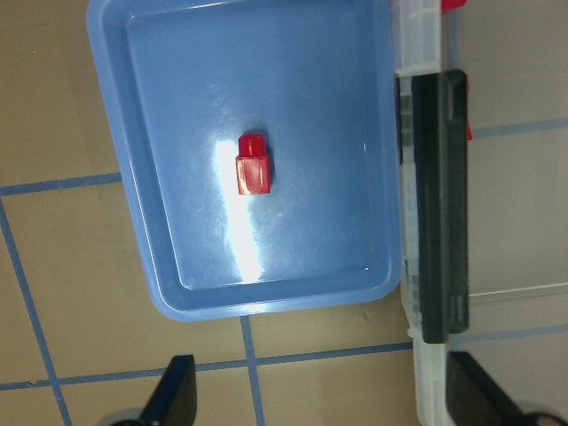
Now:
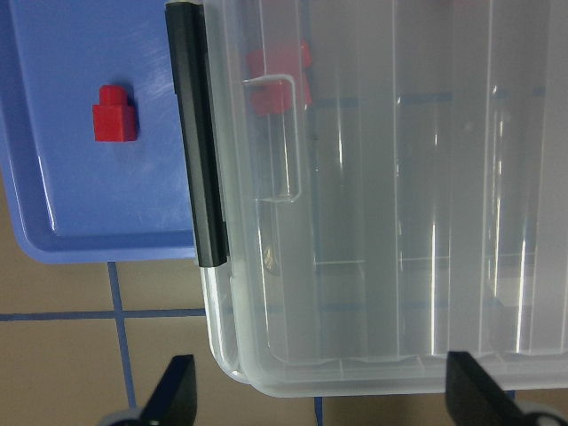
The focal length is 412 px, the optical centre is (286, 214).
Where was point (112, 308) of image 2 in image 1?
[244, 357]
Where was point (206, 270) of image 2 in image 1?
[436, 347]
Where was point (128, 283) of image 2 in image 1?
[261, 331]
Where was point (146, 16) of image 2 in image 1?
[282, 56]
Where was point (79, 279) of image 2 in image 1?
[210, 331]
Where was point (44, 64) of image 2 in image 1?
[171, 114]
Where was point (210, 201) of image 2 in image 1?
[448, 277]
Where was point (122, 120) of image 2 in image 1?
[266, 170]
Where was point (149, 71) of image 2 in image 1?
[285, 114]
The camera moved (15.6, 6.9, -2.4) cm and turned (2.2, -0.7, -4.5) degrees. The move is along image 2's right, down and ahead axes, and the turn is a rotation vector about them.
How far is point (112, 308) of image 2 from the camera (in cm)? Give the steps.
In image 1: (244, 357)
Lens distortion: small
With the camera's turn undone = (244, 357) rotated by (-2.2, 0.7, 4.5) degrees = (237, 371)
Disparity in x = 237 - 112 = 125 px
Pixels from centre = 237 - 286 = -49 px
Depth = (focal length · move right - pixels from centre · move ahead) / disparity = (412 · 15.6 - (-49) · (-2.4)) / 125 = (6427.2 - 117.6) / 125 = 6309.6 / 125 = 50.5 cm
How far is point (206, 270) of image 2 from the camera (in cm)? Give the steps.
In image 1: (436, 347)
Lens distortion: small
With the camera's turn undone = (436, 347) rotated by (-2.2, 0.7, 4.5) degrees = (432, 377)
Disparity in x = 432 - 206 = 226 px
Pixels from centre = 432 - 286 = 146 px
Depth = (focal length · move right - pixels from centre · move ahead) / disparity = (412 · 15.6 - 146 · (-2.4)) / 226 = (6427.2 - (-350.4)) / 226 = 6777.6 / 226 = 30.0 cm
